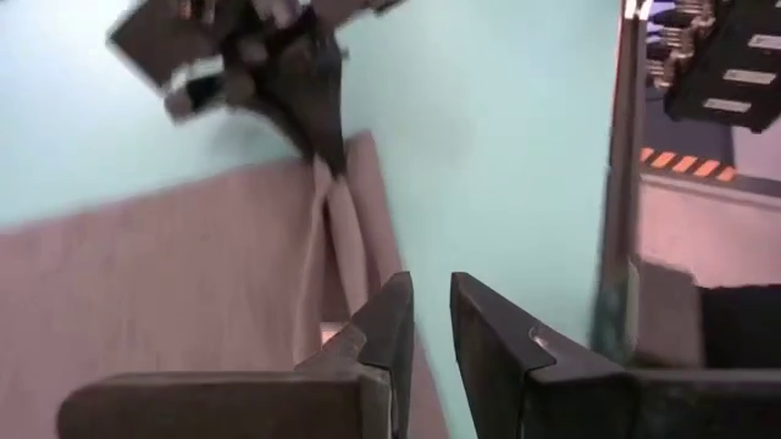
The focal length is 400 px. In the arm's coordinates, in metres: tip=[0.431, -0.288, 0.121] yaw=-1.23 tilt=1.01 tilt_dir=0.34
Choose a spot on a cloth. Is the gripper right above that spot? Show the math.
Cloth: pixel (188, 279)
Going straight down, the gripper lands at: (414, 395)
Offset right in the picture: about -0.134 m
Offset up in the picture: about 0.067 m
Picture right, in the arm's axes = (cos(yaw), sin(yaw)) = (cos(-1.23), sin(-1.23)) = (0.334, -0.942)
Picture up, in the arm's axes = (-sin(yaw), cos(yaw)) = (0.942, 0.334)
Move = offset right * picture right + offset up * picture up = -0.134 * (0.334, -0.942) + 0.067 * (0.942, 0.334) = (0.018, 0.149) m
New position = tip + move = (0.431, -0.288) + (0.018, 0.149) = (0.449, -0.139) m
Distance to move = sqrt(0.018^2 + 0.149^2) = 0.150 m
Lined up (within 0.02 m)? 0.150 >= 0.02, so no
